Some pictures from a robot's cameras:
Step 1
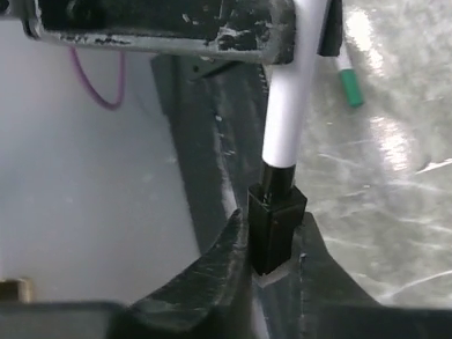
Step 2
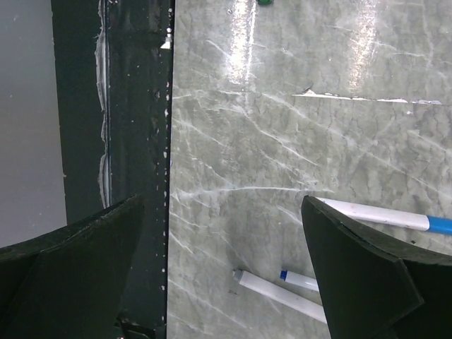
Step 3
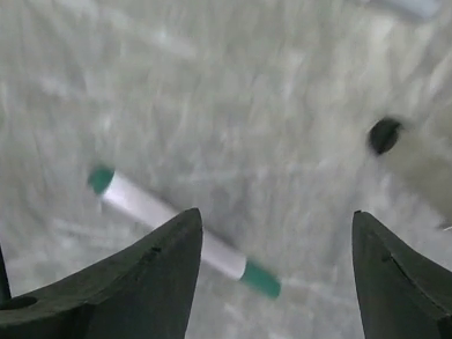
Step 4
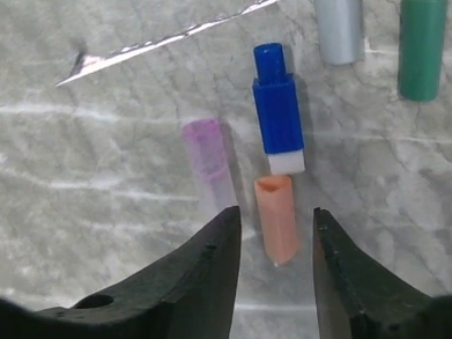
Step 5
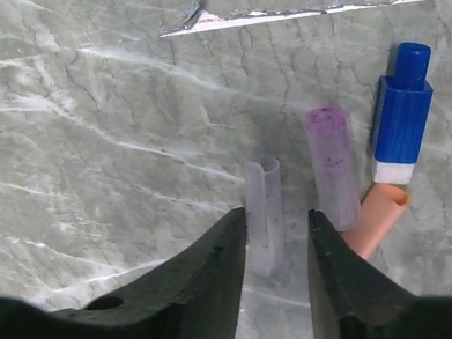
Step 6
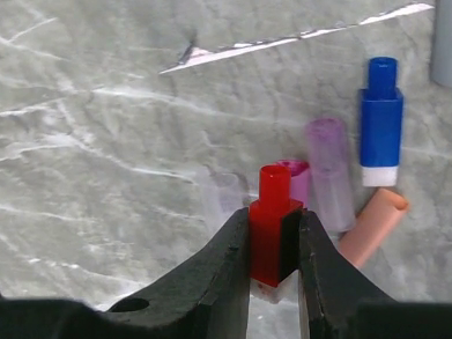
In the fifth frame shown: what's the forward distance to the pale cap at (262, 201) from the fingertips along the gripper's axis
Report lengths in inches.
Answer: 0.3 inches
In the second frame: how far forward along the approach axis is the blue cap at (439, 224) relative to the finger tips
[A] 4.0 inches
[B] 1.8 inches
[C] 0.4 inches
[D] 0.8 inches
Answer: D
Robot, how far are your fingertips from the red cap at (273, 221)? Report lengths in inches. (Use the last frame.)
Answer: 0.7 inches
